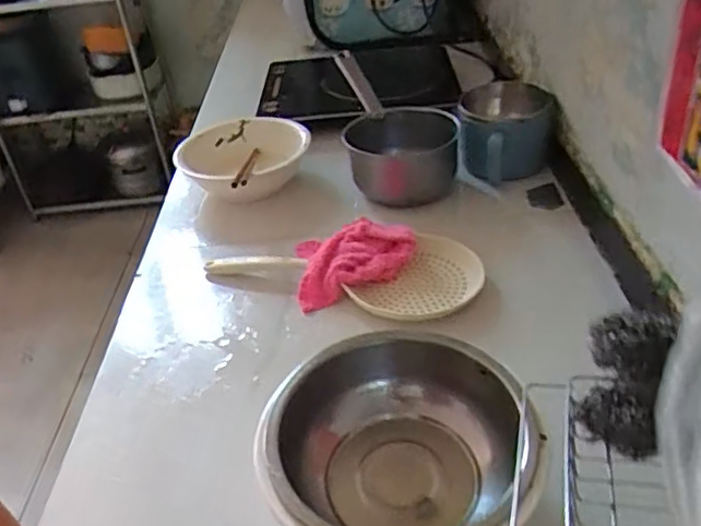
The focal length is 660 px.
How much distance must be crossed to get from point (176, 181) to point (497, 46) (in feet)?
2.15

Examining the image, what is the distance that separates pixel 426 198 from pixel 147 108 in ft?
5.61

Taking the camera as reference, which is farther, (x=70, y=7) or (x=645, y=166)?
(x=70, y=7)

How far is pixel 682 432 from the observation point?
173 millimetres

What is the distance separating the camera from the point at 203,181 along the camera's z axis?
969mm

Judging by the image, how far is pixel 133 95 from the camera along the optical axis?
2424 millimetres

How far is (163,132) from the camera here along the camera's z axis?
273.8 cm

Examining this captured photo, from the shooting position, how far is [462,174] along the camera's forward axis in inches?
38.66

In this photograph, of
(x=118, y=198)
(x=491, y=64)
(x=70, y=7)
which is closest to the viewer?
(x=491, y=64)

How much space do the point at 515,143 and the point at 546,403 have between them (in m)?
0.53

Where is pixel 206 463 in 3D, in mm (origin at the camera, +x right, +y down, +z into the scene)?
(-143, 199, 659)

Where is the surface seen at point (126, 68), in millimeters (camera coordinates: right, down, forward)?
(-799, -694, 2366)

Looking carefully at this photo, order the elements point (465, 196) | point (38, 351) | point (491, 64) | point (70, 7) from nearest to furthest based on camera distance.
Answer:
point (465, 196)
point (491, 64)
point (38, 351)
point (70, 7)

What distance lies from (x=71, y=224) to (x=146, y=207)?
15.26 inches

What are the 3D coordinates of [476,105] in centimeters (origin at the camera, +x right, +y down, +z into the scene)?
(19.5, -24.4, 102.7)

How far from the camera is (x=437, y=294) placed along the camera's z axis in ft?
2.63

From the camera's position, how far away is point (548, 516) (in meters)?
0.52

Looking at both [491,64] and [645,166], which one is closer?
[645,166]

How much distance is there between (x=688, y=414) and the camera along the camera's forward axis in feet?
0.57

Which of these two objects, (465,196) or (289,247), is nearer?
(289,247)

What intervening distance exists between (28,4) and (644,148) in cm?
251.3

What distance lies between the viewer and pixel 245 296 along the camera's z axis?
82.6 cm

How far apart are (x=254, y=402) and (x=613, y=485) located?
365 millimetres
